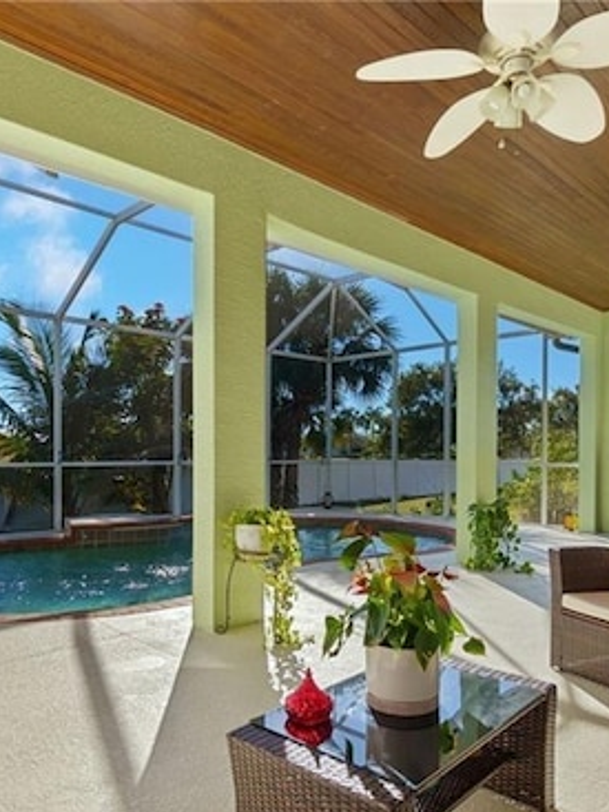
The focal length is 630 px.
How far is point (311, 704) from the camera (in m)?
1.706
